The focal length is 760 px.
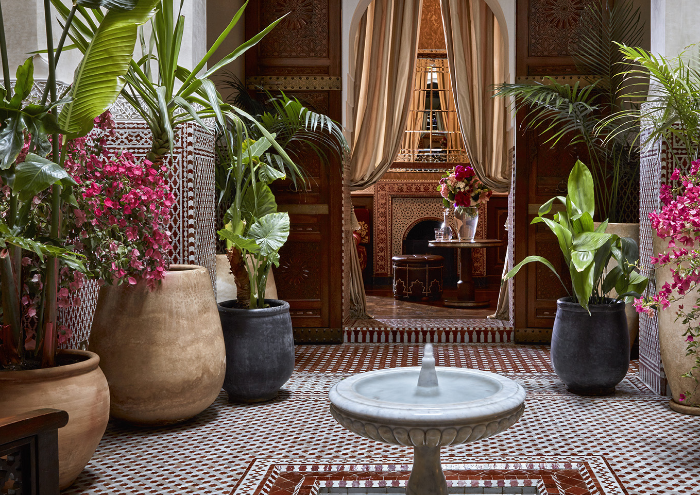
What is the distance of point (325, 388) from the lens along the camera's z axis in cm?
485

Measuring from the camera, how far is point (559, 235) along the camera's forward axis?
4441 mm

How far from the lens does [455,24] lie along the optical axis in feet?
25.3

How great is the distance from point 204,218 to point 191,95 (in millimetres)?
1009

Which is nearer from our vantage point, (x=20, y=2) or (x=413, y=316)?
(x=20, y=2)

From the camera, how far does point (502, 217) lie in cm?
906

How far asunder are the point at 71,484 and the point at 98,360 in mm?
526

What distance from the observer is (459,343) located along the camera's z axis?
20.7 feet

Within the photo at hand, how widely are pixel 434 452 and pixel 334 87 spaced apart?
4.08 metres

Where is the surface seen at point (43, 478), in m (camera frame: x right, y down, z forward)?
(-0.69, 0.52, 1.80)

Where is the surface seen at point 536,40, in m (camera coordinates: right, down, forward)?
(1.52, -1.68, 5.98)

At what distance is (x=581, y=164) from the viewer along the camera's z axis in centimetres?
447

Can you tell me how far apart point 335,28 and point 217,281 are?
2.27 m

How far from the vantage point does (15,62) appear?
4543mm

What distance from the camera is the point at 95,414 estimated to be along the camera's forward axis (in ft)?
10.3

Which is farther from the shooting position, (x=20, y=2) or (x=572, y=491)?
(x=20, y=2)

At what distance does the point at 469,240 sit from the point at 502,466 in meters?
5.10

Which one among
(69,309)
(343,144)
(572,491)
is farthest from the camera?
(343,144)

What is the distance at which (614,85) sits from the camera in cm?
561

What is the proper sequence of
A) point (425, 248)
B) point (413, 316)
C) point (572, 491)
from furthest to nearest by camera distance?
point (425, 248)
point (413, 316)
point (572, 491)

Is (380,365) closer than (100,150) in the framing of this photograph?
No

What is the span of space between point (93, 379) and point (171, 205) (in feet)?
2.87

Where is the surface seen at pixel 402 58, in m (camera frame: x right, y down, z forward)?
(0.54, -1.95, 7.69)
